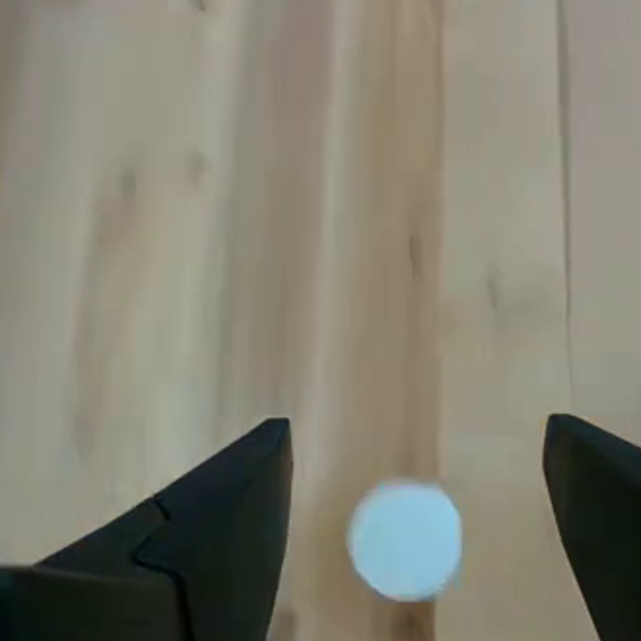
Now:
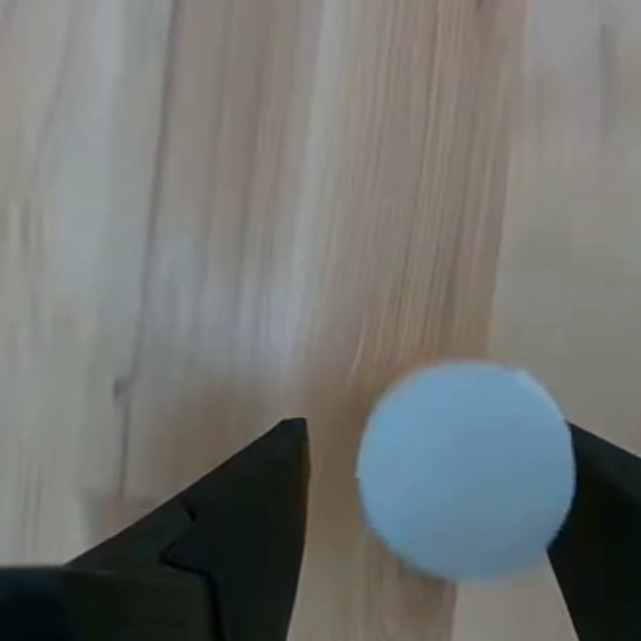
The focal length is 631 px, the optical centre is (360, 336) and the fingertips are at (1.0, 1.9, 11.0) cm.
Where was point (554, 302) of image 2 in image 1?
[477, 448]
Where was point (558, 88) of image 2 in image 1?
[464, 308]
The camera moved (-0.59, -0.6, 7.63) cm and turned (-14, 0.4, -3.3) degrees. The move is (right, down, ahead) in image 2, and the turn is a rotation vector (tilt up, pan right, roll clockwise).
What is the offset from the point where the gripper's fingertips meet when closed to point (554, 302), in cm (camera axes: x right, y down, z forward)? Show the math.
In image 1: (477, 448)
Lens distortion: small
Corrected for the turn = (477, 448) rotated by (14, -0.4, 3.3) degrees = (469, 299)
Parallax in x = 469 - 554 = -85 px
Pixels from centre = 469 - 360 = 109 px
Depth = (focal length · move right - pixels from centre · move ahead) / parallax = (631 · (-0.59) - 109 · 7.63) / (-85) = (-372.29 - 831.67) / (-85) = -1203.96 / (-85) = 14.2 cm
Right of the camera = (x - centre x) · depth / focal length = (554 - 360) · 14.2 / 631 = 4.4 cm
Down from the camera = (y - centre y) · depth / focal length = (302 - 336) · 14.2 / 631 = -0.8 cm
Offset = (right, down, depth) - fingertips = (4.4, -0.8, 14.2) - (1.0, 1.9, 11.0) = (3.4, -2.7, 3.2) cm
Between the fingers? no
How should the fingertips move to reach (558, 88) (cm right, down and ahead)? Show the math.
In image 1: (464, 308)
Lens distortion: small
Corrected for the turn = (464, 308) rotated by (14, -0.4, 3.3) degrees = (470, 155)
Parallax in x = 470 - 558 = -88 px
Pixels from centre = 470 - 360 = 110 px
Depth = (focal length · move right - pixels from centre · move ahead) / parallax = (631 · (-0.59) - 110 · 7.63) / (-88) = (-372.29 - 839.3) / (-88) = -1211.59 / (-88) = 13.8 cm
Right of the camera = (x - centre x) · depth / focal length = (558 - 360) · 13.8 / 631 = 4.3 cm
Down from the camera = (y - centre y) · depth / focal length = (88 - 336) · 13.8 / 631 = -5.4 cm
Offset = (right, down, depth) - fingertips = (4.3, -5.4, 13.8) - (1.0, 1.9, 11.0) = (3.3, -7.3, 2.8) cm
Between the fingers? no
